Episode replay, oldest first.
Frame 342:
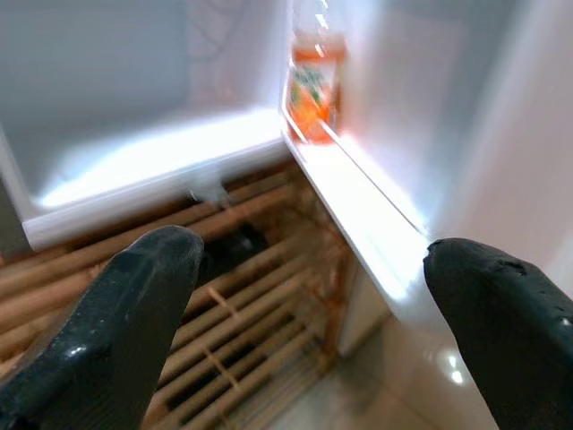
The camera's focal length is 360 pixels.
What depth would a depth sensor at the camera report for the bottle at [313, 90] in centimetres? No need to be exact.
38
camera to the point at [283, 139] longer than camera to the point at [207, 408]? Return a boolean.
false
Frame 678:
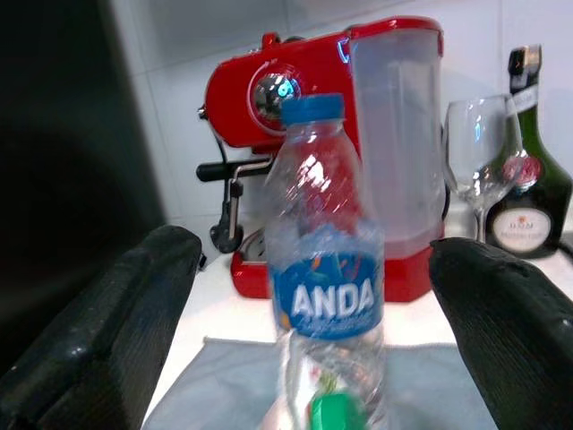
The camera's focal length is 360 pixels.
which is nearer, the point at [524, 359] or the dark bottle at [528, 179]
point at [524, 359]
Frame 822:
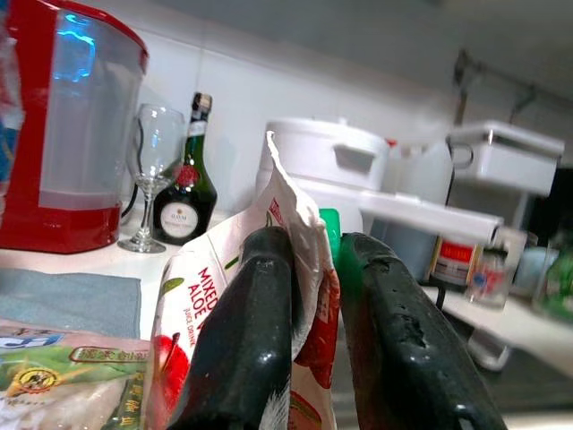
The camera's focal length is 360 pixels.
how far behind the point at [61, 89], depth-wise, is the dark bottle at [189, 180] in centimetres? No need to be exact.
16
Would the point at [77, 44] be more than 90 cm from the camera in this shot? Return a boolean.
false
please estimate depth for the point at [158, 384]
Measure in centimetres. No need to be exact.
11
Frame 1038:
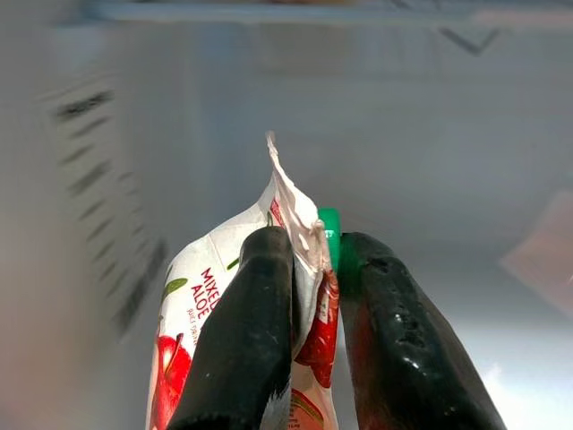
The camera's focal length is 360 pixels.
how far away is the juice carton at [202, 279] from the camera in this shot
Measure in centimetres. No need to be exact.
13
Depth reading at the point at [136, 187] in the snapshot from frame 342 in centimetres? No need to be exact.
38
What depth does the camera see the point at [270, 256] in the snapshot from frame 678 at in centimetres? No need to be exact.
18
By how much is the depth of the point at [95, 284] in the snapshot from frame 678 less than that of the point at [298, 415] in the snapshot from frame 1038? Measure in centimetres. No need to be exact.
2
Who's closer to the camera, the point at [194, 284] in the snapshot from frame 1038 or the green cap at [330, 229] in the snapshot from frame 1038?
green cap at [330, 229] in the snapshot from frame 1038
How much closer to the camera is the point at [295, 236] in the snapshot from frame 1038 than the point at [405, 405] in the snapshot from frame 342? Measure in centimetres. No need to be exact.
79
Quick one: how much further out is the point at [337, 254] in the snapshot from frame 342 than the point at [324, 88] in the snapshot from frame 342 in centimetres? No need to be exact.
34
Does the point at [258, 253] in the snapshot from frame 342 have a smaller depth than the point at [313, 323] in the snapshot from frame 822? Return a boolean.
false
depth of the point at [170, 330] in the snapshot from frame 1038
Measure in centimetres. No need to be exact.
12
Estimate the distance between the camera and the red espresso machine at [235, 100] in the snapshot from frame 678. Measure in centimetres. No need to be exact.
38
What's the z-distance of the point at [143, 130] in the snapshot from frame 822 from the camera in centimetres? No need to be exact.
53
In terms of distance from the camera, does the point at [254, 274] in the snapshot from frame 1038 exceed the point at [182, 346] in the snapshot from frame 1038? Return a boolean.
false
